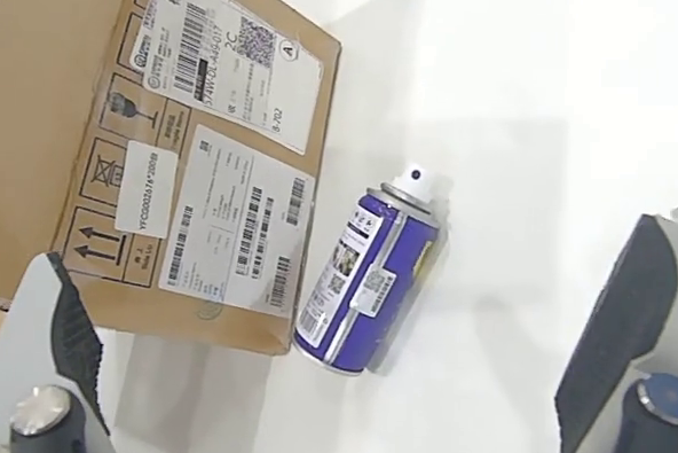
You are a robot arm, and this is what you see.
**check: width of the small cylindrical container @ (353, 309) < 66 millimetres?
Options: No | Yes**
Yes

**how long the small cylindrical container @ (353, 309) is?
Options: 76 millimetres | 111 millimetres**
111 millimetres

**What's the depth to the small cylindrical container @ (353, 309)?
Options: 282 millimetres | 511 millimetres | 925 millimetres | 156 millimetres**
282 millimetres

